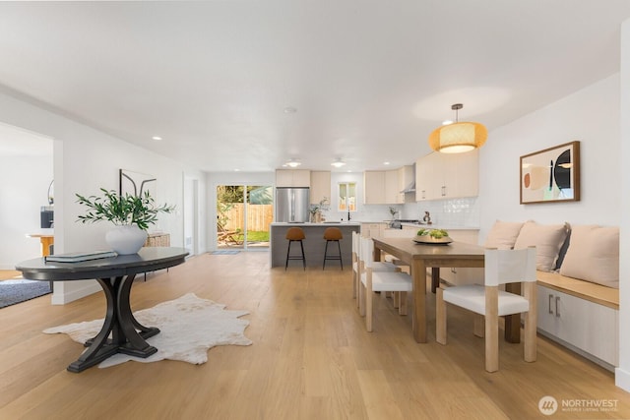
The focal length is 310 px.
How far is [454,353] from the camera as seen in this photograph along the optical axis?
7.96ft

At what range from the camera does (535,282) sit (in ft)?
7.49

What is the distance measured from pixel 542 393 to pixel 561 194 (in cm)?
221

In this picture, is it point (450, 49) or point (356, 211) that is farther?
point (356, 211)

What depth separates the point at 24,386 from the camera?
201 cm

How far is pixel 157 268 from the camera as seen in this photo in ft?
7.75

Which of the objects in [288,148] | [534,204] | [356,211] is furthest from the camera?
[356,211]

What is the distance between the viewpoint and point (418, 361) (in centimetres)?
230

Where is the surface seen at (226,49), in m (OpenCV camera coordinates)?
(-0.65, -1.18, 2.24)

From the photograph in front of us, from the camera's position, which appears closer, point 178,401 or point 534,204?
point 178,401

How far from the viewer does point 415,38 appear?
2107 mm

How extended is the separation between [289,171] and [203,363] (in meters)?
6.26

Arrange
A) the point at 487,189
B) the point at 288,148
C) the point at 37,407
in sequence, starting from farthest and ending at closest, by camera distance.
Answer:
1. the point at 288,148
2. the point at 487,189
3. the point at 37,407

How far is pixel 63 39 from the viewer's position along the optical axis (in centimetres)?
210

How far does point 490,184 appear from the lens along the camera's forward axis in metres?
4.59

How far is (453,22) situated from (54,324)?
14.5 feet

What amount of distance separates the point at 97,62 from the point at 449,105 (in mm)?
3350

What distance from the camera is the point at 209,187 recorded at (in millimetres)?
8977

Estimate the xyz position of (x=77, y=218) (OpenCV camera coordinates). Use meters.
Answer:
(-3.18, 0.12, 4.08)

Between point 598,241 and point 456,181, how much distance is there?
9.40ft

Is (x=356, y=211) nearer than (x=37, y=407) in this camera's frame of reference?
No

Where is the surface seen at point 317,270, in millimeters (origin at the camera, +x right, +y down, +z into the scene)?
(48, 1182, 6004)

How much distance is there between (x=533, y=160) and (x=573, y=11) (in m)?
2.17
